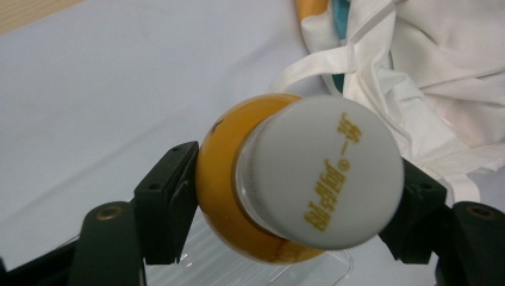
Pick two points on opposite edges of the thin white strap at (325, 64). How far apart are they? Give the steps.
True size ≈ 7.8 cm
Opposite edges: (276, 79), (353, 56)
Apparent size = √((353 − 276)² + (79 − 56)²) = 80 px
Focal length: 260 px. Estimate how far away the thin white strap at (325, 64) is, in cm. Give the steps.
Distance from the camera = focal length × true size / apparent size = 260 × 7.8 / 80 = 25.4 cm
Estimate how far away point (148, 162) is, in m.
0.280
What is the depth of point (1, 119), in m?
0.260
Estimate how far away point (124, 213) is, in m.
0.065
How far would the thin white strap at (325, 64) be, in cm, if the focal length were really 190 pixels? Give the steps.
Distance from the camera = focal length × true size / apparent size = 190 × 7.8 / 80 = 18.5 cm
